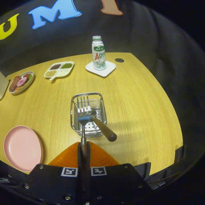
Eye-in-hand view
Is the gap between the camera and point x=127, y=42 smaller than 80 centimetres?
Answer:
yes
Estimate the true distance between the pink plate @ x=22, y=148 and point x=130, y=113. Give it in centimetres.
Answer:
37.9 centimetres
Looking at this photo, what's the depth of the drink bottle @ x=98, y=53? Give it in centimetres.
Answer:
33.2 centimetres
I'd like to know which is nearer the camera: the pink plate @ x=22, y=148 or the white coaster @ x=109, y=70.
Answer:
the pink plate
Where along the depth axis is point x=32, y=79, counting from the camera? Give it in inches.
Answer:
15.1 inches
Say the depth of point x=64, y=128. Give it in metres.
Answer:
0.251 metres
